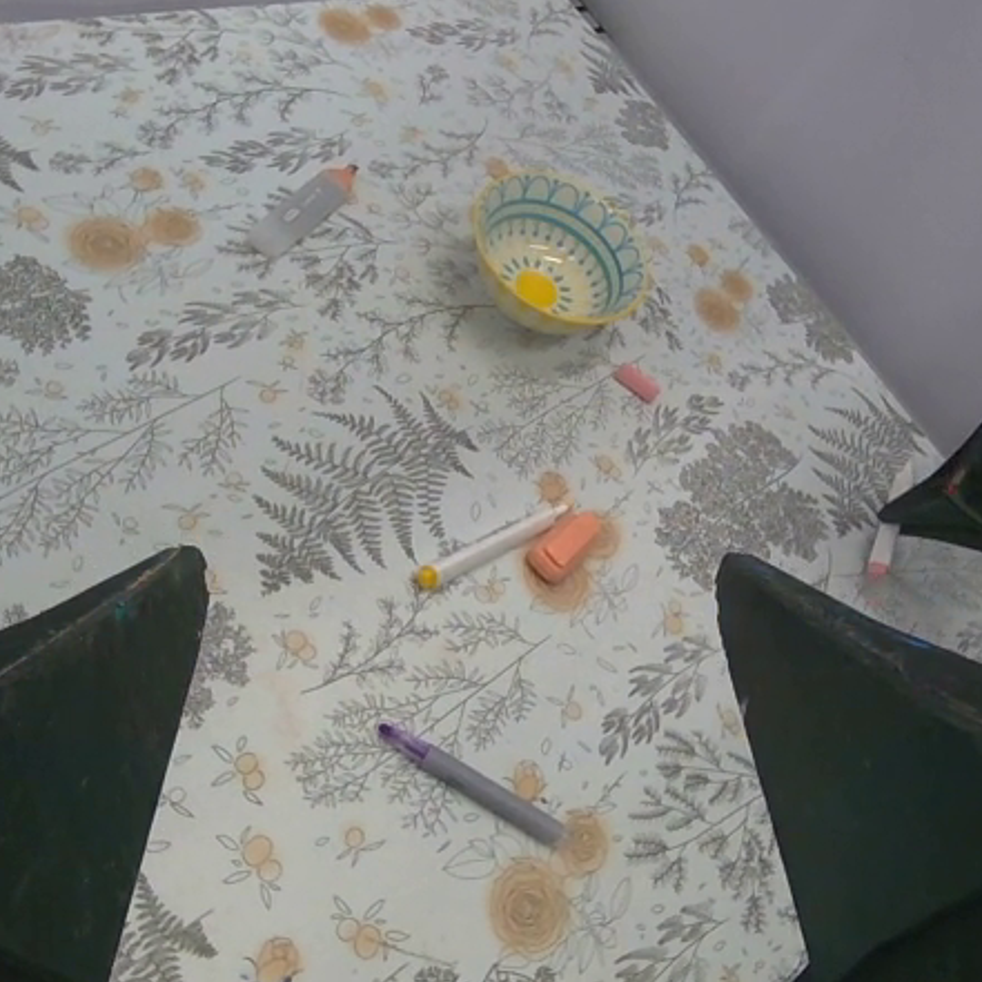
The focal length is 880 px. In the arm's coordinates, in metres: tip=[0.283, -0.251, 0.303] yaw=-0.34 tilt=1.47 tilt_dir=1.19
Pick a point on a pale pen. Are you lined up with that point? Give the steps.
Pale pen: at (491, 546)
Spot straight below the gripper: (211, 849)
Error right in the picture: about 0.121 m
Error up in the picture: about 0.161 m
Picture right, in the arm's axes = (cos(yaw), sin(yaw)) = (cos(-0.34), sin(-0.34)) = (0.943, -0.333)
Picture up, in the arm's axes = (-sin(yaw), cos(yaw)) = (0.333, 0.943)
Move = error right * picture right + error up * picture up = 0.121 * (0.943, -0.333) + 0.161 * (0.333, 0.943) = (0.168, 0.112) m
Goal = tip + move = (0.283, -0.251) + (0.168, 0.112) = (0.451, -0.139) m
Distance to move = sqrt(0.168^2 + 0.112^2) = 0.202 m
Lined up (within 0.02 m)? 0.202 >= 0.02, so no
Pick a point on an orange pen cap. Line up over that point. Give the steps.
Orange pen cap: at (562, 546)
Spot straight below the gripper: (211, 849)
Error right in the picture: about 0.160 m
Error up in the picture: about 0.164 m
Picture right, in the arm's axes = (cos(yaw), sin(yaw)) = (cos(-0.34), sin(-0.34)) = (0.943, -0.333)
Picture up, in the arm's axes = (-sin(yaw), cos(yaw)) = (0.333, 0.943)
Move = error right * picture right + error up * picture up = 0.160 * (0.943, -0.333) + 0.164 * (0.333, 0.943) = (0.205, 0.101) m
Goal = tip + move = (0.283, -0.251) + (0.205, 0.101) = (0.488, -0.150) m
Distance to move = sqrt(0.205^2 + 0.101^2) = 0.229 m
Already lined up (within 0.02 m)? 0.229 >= 0.02, so no
